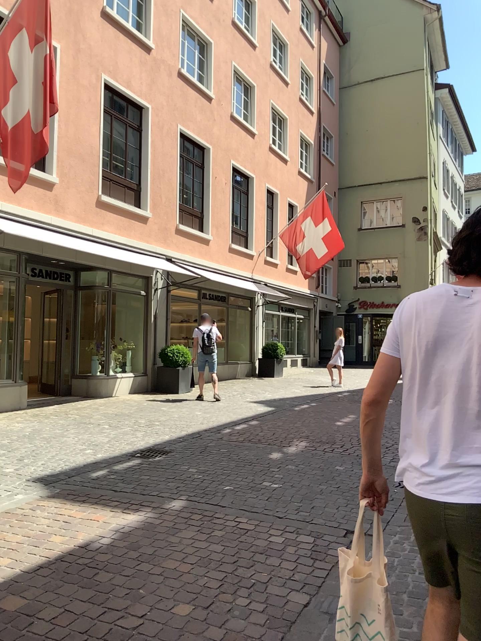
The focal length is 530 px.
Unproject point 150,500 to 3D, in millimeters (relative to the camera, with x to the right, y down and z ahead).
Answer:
(-730, 1459, 4281)

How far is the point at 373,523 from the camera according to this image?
1726mm

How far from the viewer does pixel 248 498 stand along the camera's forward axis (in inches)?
174

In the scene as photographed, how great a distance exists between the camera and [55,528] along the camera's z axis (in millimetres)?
3631

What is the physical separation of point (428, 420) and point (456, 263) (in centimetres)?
46

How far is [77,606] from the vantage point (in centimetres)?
265

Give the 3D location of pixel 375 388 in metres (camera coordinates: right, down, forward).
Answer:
(0.39, 0.20, 1.57)

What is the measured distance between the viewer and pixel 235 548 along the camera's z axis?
3.42 metres

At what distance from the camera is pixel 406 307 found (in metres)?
1.53

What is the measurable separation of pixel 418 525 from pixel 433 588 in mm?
251

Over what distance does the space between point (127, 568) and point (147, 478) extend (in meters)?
1.85

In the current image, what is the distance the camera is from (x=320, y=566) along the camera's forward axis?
3242mm

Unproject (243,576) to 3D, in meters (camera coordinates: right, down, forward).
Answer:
(0.01, 1.47, 3.05)

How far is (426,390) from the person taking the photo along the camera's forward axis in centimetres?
146

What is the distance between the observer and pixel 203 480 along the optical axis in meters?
4.86
